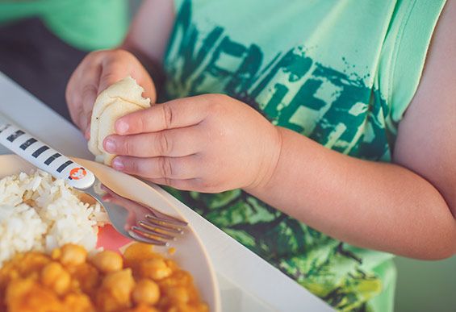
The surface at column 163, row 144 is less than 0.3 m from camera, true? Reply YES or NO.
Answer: NO
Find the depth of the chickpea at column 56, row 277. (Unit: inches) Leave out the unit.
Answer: 12.7
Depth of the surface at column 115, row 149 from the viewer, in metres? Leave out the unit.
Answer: 0.385
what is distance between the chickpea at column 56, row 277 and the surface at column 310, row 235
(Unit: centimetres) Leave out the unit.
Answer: 19.9
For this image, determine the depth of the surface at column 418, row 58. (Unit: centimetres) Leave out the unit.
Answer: 41.8
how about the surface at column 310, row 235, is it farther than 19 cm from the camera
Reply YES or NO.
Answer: YES
